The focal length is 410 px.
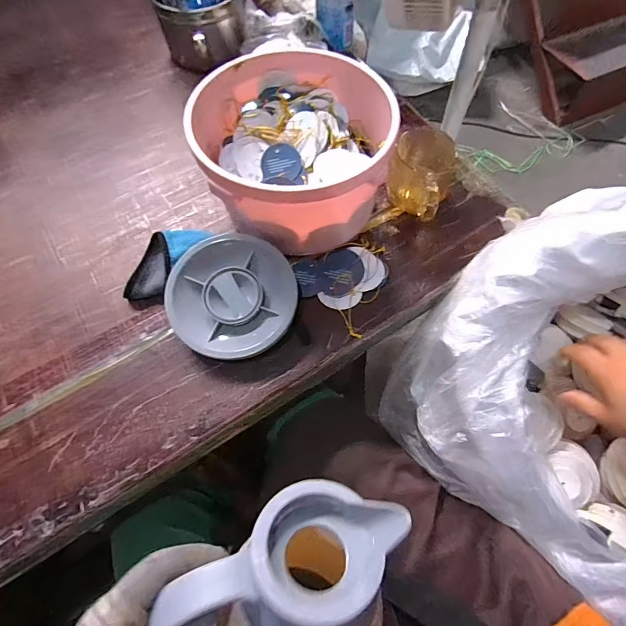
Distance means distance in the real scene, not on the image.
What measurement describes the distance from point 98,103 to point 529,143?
5.057 ft

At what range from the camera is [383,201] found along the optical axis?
53.4 cm

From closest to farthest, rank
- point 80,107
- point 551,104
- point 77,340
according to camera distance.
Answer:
point 77,340 < point 80,107 < point 551,104

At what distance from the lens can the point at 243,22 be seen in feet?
2.122

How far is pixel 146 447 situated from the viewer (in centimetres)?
41.4

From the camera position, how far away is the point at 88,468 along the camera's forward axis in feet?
1.328

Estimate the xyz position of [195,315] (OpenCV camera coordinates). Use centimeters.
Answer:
(-12.2, 0.3, 44.3)

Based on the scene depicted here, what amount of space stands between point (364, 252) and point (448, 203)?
15.2cm

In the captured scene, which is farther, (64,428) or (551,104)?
(551,104)

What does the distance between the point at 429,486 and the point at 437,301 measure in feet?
0.709

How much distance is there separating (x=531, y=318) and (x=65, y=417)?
486mm

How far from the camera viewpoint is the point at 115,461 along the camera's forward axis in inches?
16.07

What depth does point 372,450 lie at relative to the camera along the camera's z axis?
0.499m

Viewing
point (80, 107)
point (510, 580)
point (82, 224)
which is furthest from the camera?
point (80, 107)

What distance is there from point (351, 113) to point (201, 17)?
0.295 m

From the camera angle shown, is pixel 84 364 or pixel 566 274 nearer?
pixel 566 274

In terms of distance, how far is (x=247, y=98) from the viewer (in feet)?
1.666

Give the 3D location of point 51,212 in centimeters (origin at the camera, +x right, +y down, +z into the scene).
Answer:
(-33.3, -13.0, 54.9)

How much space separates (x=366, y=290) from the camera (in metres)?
0.485

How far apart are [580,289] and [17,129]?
0.769 meters

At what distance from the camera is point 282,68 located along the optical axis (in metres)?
0.496

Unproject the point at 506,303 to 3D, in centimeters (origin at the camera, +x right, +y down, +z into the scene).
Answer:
(20.1, -1.0, 41.3)

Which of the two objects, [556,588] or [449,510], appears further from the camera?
[449,510]
